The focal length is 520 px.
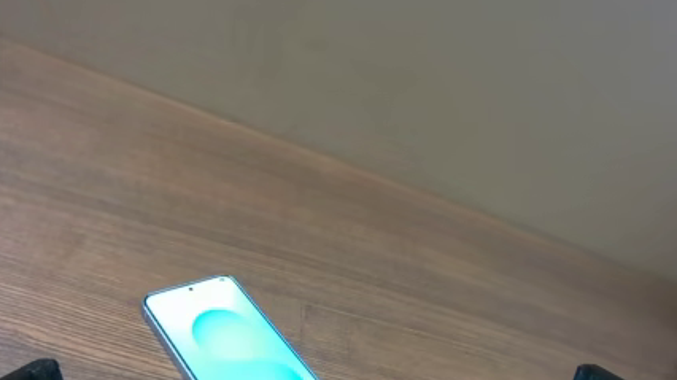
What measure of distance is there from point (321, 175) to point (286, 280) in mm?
203

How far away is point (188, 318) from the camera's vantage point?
317 millimetres

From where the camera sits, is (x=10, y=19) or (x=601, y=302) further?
(x=601, y=302)

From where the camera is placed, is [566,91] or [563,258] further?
[563,258]

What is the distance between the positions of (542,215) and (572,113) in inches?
5.72

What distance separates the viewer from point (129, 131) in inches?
19.66

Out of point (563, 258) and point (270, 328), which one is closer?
point (270, 328)

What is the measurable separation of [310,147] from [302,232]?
0.191m

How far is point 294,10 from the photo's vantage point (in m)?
0.557

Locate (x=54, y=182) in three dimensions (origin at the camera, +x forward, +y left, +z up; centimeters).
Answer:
(38.9, 21.8, 0.6)

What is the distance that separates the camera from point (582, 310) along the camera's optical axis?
1.850ft

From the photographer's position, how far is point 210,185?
18.65 inches

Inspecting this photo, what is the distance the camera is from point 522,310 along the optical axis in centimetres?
51.0

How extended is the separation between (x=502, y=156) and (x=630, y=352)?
0.854 ft

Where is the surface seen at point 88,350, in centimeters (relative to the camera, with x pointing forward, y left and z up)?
(27.8, 13.9, -8.9)

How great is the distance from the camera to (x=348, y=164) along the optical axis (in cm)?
64.7

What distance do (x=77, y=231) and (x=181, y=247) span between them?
0.073m

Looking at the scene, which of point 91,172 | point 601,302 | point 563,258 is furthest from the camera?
point 563,258

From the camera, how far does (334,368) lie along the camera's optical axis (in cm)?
34.3

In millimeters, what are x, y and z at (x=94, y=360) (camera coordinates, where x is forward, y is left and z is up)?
(275, 134, -93)

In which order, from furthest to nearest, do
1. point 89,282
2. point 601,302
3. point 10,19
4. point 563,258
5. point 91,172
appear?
point 563,258 > point 601,302 > point 10,19 > point 91,172 > point 89,282

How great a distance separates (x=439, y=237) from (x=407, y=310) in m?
0.159

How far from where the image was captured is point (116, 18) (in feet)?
1.819
